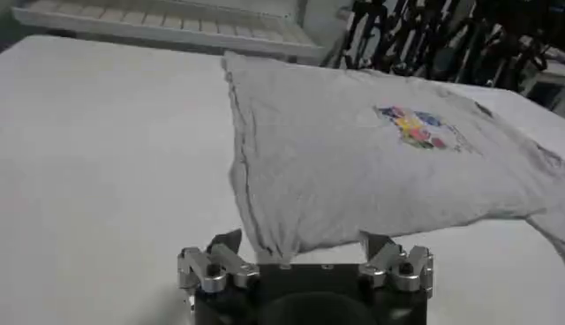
The shirt seen at 354,167 and pixel 135,75 are 381 millimetres apart.
Pixel 318,19 and pixel 343,31 are 141 millimetres apart.
Pixel 162,204 and pixel 209,176 are 61 millimetres apart.
Pixel 46,280 and pixel 434,50 are 1684 millimetres apart.
In this photo, of the shirt seen at 354,167 and pixel 318,19, the more distant one is pixel 318,19.
